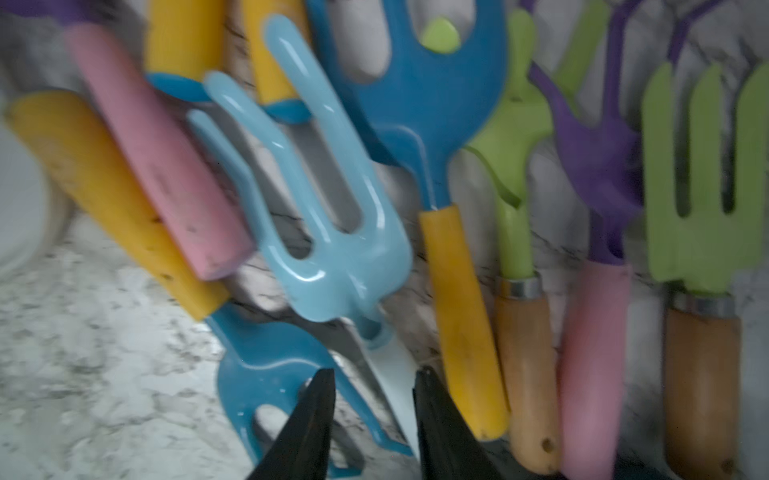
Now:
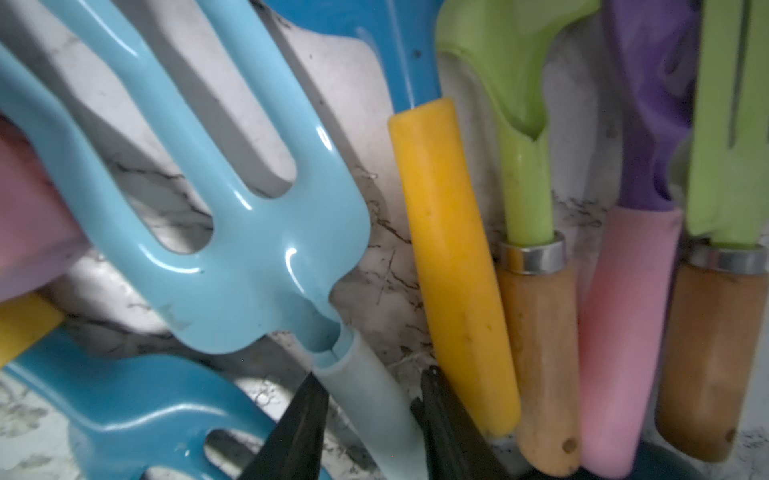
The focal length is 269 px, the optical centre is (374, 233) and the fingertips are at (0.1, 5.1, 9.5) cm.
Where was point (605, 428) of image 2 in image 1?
[583, 440]
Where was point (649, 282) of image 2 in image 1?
[608, 317]
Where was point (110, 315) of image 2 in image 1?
[249, 299]
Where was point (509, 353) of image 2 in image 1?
[497, 366]
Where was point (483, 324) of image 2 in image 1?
[477, 346]
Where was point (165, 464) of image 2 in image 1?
[271, 403]
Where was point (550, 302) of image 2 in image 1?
[528, 320]
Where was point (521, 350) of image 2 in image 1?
[508, 358]
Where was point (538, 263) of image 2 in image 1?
[521, 291]
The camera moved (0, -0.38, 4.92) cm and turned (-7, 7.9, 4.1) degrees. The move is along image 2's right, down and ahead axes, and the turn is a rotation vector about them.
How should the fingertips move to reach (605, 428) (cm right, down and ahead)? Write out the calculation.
Match in image 1: (583, 440)
Lens distortion: small
Without the rotation = (583, 440) rotated by (7, -7.9, -4.1) degrees = (527, 366)
Disparity in x = 527 − 605 = -78 px
Pixels from centre = 527 − 374 = 153 px
Depth = (focal length × move right − pixels from centre × move ahead) ÷ disparity = (269 × 0 − 153 × 4.92) ÷ (-78) = (0 − 752.76) ÷ (-78) = -752.76 ÷ (-78) = 9.7 cm
Right of the camera ≈ 8.3 cm
Down from the camera ≈ 6.6 cm
Offset = (right, down, depth) − fingertips = (8.3, 6.6, 9.7) − (0.1, 5.1, 9.5) = (8.2, 1.5, 0.2) cm
Between the fingers? no
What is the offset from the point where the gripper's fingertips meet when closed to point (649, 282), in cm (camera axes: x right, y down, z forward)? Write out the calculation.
Match in image 1: (608, 317)
Lens distortion: small
Without the rotation = (608, 317) rotated by (7, -7.9, -4.1) degrees = (548, 262)
Disparity in x = 548 − 649 = -101 px
Pixels from centre = 548 − 374 = 174 px
Depth = (focal length × move right − pixels from centre × move ahead) ÷ disparity = (269 × 0 − 174 × 4.92) ÷ (-101) = (0 − 856.08) ÷ (-101) = -856.08 ÷ (-101) = 8.5 cm
Right of the camera = (x − centre x) × depth ÷ focal length = (649 − 374) × 8.5 ÷ 269 = 8.7 cm
Down from the camera = (y − centre y) × depth ÷ focal length = (282 − 233) × 8.5 ÷ 269 = 1.5 cm
Offset = (right, down, depth) − fingertips = (8.7, 1.5, 8.5) − (0.1, 5.1, 9.5) = (8.6, -3.6, -1.0) cm
Between the fingers? no
